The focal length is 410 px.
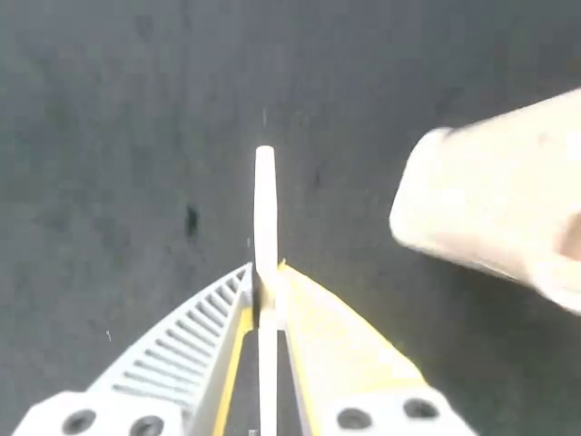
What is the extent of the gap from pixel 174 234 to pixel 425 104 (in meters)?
0.192

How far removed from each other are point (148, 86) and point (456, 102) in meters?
0.206

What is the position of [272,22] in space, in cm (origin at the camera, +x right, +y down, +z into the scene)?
(-0.5, -12.5, 27.2)

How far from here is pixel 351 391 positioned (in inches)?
3.20

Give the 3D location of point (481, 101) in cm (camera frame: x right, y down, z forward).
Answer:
(13.6, -7.5, 28.0)

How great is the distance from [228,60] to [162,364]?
0.229 metres

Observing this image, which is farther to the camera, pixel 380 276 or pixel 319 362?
pixel 380 276

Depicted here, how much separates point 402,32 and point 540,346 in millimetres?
237

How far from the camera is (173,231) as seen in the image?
11.11 inches

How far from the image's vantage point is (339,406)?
0.074 m

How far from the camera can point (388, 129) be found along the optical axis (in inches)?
11.03

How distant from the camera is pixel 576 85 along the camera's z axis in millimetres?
277

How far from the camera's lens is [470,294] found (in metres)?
0.290

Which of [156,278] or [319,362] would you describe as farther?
[156,278]

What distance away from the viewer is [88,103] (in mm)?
275

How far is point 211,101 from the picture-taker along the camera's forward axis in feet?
0.905

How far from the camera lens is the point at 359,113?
279 mm

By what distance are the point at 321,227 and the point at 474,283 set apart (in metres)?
0.114

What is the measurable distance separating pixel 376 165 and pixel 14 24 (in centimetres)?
25.7

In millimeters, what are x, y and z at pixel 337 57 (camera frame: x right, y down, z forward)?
(38, -103, 275)
